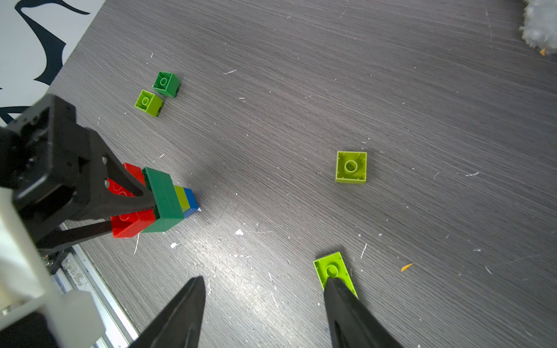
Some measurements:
**Point (x=302, y=55) or the half-built carrot seen at (x=166, y=201), which one's closer?**
Depth-wise, of the half-built carrot seen at (x=166, y=201) and point (x=302, y=55), the nearer is the half-built carrot seen at (x=166, y=201).

**I want to know how far the oblong lime brick seen at (x=331, y=267) is from the camera. Roughly is fine.**
The camera is separated from the oblong lime brick seen at (x=331, y=267) by 22 cm.

**Point (x=355, y=180) is how far from the camera? Roughly is fine.**
The camera sees point (x=355, y=180) at a depth of 22 cm.

